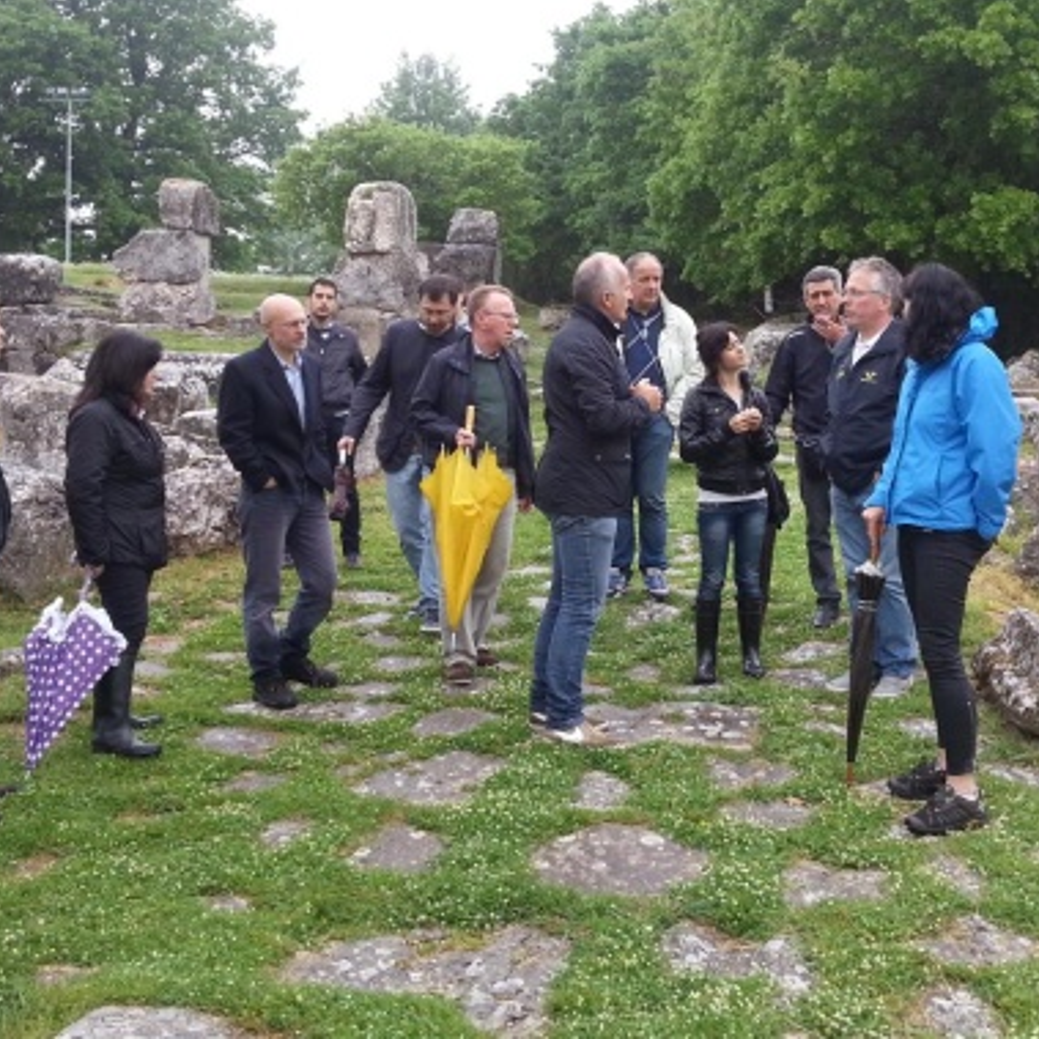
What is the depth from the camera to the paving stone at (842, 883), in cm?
485.5
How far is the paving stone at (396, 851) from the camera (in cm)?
512.5
